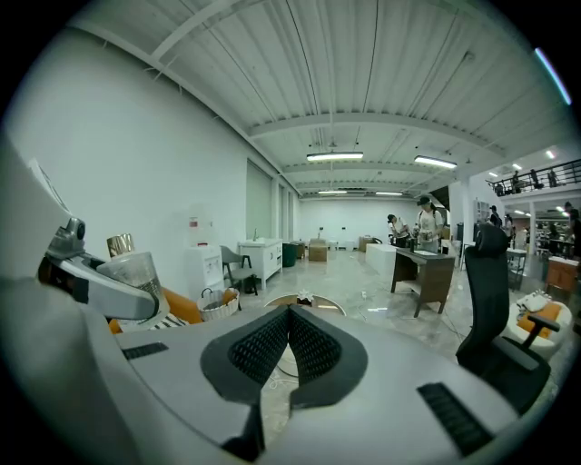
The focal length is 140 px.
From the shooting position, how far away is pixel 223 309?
1.001 meters

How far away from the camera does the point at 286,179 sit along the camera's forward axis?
4650 mm

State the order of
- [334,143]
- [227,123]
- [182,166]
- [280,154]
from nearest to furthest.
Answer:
1. [182,166]
2. [227,123]
3. [334,143]
4. [280,154]

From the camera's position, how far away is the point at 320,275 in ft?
9.662

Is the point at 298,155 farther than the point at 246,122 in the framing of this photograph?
Yes

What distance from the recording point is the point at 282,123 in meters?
1.917

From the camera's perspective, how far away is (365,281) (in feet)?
8.265

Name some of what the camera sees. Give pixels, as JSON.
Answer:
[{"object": "container", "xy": [128, 261]}]

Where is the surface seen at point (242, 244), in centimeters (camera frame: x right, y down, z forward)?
(-81.0, 16.0, 224.5)

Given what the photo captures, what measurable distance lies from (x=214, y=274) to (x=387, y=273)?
3369 mm

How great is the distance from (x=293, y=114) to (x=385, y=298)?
3270 mm

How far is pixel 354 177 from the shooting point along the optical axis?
181.43 inches

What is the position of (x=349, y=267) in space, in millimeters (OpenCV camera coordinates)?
(1591, 868, 3495)

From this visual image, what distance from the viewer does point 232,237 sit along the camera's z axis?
214.3cm

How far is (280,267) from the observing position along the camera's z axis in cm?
303.4

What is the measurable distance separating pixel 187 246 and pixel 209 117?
177.2cm

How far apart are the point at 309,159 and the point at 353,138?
3.399 feet

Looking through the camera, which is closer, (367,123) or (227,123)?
(367,123)
